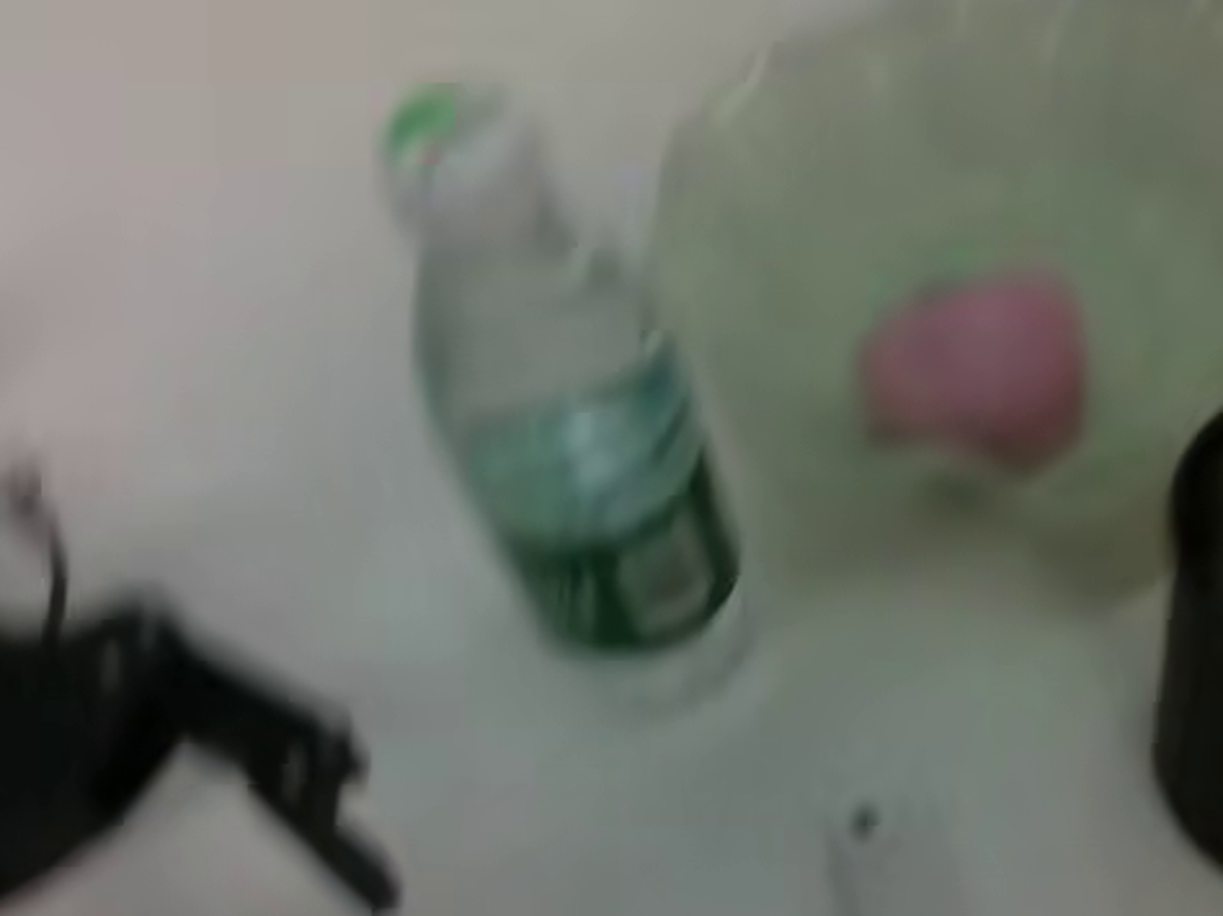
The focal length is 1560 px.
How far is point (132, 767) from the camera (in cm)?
29.4
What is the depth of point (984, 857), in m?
0.387
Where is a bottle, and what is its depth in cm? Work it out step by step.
Location: (558, 388)
Endpoints: (447, 447), (666, 337)
Size in pixels = √((666 − 447)² + (447 − 337)²) = 245 px
Real size ≈ 5.4 cm
Depth = focal length × real size ÷ size in pixels = 1560 × 5.4 ÷ 245 = 34.4 cm
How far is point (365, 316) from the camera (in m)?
0.531
